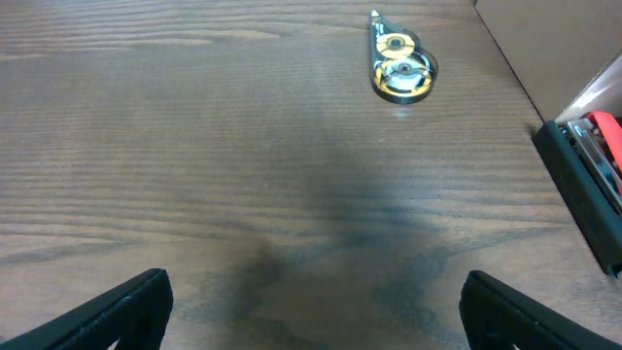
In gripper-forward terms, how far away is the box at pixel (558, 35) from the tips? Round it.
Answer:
roughly 5 inches
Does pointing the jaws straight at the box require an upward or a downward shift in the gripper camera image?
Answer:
up
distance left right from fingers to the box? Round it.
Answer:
6 inches right
